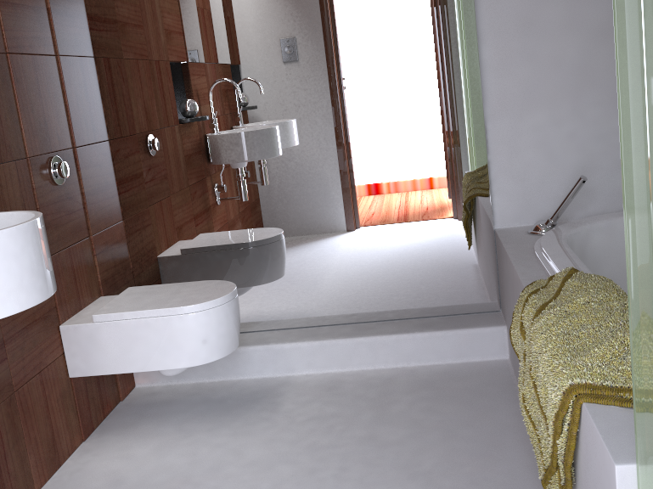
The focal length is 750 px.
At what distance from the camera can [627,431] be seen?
124cm

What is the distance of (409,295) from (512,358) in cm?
48

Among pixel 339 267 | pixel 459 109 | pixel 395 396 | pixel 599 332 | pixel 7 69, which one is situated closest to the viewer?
pixel 599 332

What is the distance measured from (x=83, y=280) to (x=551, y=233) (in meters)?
1.61

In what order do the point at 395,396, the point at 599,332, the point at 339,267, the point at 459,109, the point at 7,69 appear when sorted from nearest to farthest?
the point at 599,332
the point at 7,69
the point at 395,396
the point at 459,109
the point at 339,267

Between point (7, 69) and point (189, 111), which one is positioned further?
point (189, 111)

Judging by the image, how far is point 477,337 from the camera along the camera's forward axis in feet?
9.09

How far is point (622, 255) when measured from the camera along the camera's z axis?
8.64 ft

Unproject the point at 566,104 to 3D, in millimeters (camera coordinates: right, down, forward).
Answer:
(878, -510, 2723)

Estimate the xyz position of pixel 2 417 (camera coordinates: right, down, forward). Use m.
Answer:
(-0.89, 0.47, 2.09)

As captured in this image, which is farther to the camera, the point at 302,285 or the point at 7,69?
the point at 302,285

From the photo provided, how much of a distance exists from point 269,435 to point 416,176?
1.09 metres

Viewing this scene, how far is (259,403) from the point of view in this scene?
8.73 ft

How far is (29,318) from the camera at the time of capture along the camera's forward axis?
7.45ft

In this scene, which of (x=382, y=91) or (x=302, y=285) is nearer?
(x=382, y=91)

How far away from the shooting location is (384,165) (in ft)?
9.28

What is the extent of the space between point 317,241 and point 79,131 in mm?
959

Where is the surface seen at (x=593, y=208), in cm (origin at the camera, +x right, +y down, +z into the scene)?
(100, -13, 279)

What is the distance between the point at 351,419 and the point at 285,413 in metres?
0.25

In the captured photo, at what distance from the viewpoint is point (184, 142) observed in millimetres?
2898

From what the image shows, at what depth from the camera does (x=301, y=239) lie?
293 centimetres

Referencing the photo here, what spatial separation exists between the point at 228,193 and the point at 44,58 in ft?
2.68

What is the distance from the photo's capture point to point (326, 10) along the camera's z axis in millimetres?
2726
